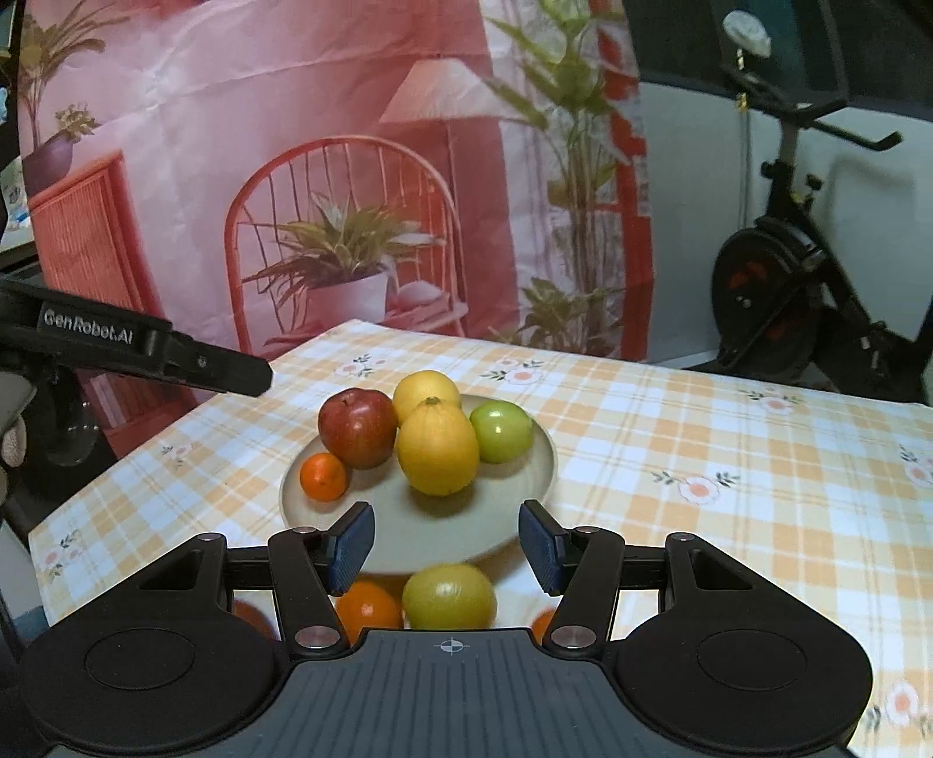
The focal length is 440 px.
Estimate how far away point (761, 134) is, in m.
1.011
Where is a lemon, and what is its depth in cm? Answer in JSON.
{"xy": [435, 446], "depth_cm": 27.3}
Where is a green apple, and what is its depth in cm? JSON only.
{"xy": [503, 427], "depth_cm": 30.5}
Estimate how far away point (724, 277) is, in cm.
116.7
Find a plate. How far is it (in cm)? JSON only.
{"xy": [419, 530], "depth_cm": 27.5}
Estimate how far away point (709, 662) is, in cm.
4.5
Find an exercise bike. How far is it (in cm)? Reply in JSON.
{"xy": [772, 272], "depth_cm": 93.3}
